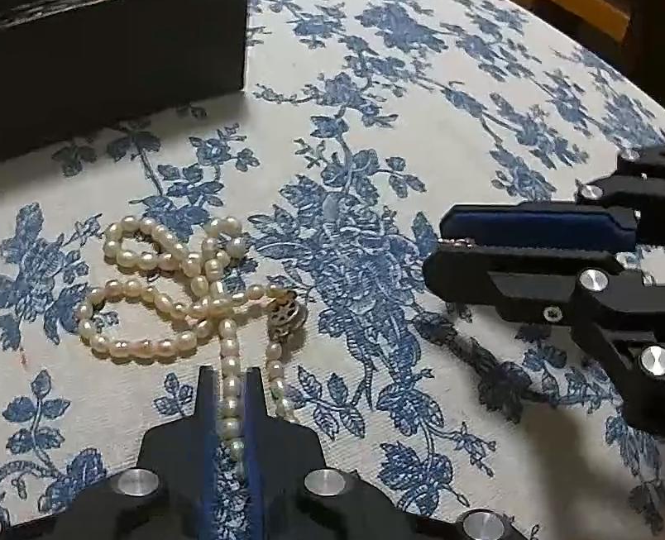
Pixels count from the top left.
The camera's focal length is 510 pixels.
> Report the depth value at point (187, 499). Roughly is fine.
Point (187, 499) has a depth from the camera of 3 inches.
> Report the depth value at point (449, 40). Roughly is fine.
Point (449, 40) has a depth from the camera of 11 inches.
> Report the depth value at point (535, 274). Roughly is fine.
Point (535, 274) has a depth from the camera of 5 inches.
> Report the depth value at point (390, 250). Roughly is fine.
Point (390, 250) has a depth from the camera of 7 inches.
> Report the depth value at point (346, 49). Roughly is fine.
Point (346, 49) has a depth from the camera of 10 inches.
